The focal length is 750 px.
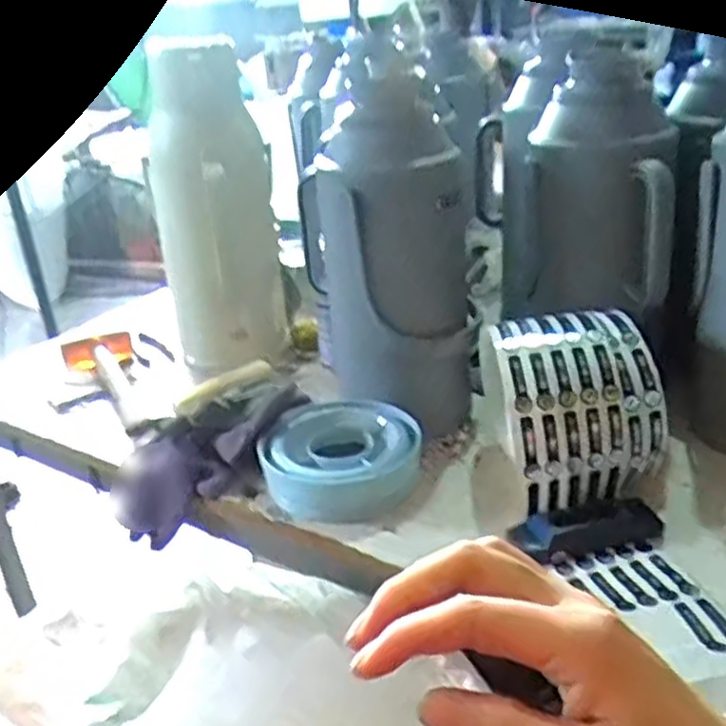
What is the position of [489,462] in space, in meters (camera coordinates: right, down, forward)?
(0.129, 0.101, 0.767)

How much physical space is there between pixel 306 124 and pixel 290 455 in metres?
0.70

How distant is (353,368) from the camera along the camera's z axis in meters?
0.83

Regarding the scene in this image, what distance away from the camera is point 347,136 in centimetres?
73.5

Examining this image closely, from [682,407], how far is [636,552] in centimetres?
31.5

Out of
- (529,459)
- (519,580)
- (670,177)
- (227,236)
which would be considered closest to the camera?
(519,580)

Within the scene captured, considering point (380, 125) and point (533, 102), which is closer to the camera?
point (380, 125)

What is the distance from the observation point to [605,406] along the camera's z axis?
0.64 m

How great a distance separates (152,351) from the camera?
1.08 metres

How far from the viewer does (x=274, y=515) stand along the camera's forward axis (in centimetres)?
72.4

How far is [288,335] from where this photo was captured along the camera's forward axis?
1027mm

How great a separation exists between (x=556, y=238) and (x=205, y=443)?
0.43 m

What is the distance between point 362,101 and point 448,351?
10.94 inches

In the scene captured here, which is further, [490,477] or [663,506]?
[490,477]

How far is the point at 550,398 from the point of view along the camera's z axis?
0.64 meters

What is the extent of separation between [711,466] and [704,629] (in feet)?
0.70

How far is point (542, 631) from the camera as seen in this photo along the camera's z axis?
0.26 metres

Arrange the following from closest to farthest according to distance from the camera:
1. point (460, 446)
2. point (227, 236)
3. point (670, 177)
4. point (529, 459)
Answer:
point (529, 459), point (670, 177), point (460, 446), point (227, 236)

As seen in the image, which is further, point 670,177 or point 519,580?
point 670,177

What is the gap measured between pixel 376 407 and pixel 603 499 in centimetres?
24.4

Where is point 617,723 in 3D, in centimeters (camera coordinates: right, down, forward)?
(8.4, 12.0, 25.0)

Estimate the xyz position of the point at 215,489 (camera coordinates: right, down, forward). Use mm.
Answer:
(-145, 125, 743)

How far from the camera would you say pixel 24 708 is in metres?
1.00
